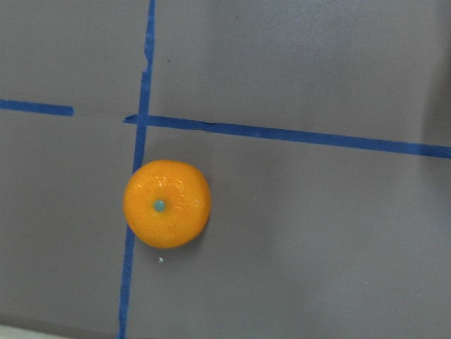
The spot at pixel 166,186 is 5 centimetres above the work surface.
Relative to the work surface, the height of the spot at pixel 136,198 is 5 centimetres.
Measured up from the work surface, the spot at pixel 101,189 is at 0 centimetres.
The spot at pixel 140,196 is 5 centimetres above the work surface.
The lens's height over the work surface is 30 centimetres.
